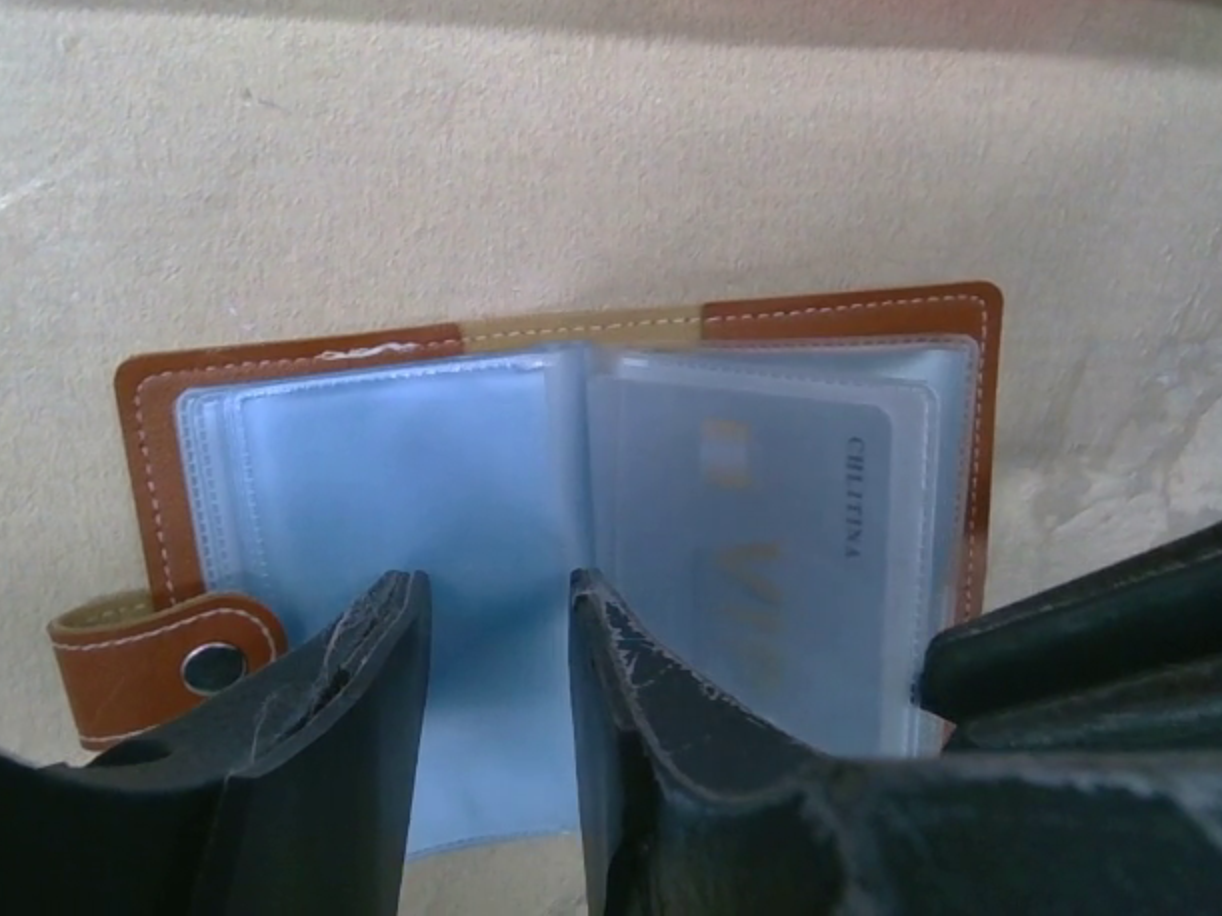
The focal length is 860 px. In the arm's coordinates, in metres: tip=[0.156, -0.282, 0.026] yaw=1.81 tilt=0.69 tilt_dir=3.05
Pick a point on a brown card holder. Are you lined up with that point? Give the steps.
Brown card holder: at (125, 641)
Spot straight below the gripper: (489, 578)
Offset right in the image ≈ -0.061 m
Offset up in the image ≈ -0.005 m
Image right, in the arm's axes = (cos(yaw), sin(yaw)) = (cos(1.81), sin(1.81)) = (-0.237, 0.972)
Image up, in the arm's axes = (-sin(yaw), cos(yaw)) = (-0.972, -0.237)
Move = offset right * image right + offset up * image up = -0.061 * (-0.237, 0.972) + (-0.005) * (-0.972, -0.237) = (0.019, -0.058) m
New position = tip + move = (0.156, -0.282) + (0.019, -0.058) = (0.175, -0.340) m
Distance to move = sqrt(0.019^2 + (-0.058)^2) = 0.061 m
Lined up (within 0.02 m)? 0.061 >= 0.02, so no
